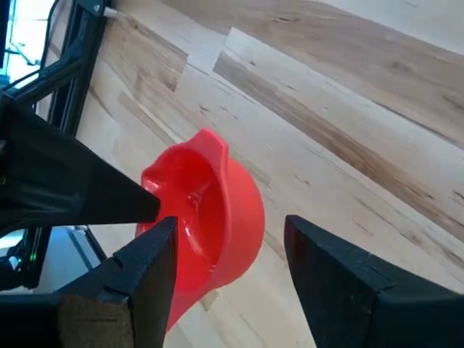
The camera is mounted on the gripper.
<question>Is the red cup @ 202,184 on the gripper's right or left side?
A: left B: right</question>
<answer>A: left</answer>
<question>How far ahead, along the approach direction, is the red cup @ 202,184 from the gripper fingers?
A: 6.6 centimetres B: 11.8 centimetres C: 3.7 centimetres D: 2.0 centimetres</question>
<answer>C: 3.7 centimetres</answer>
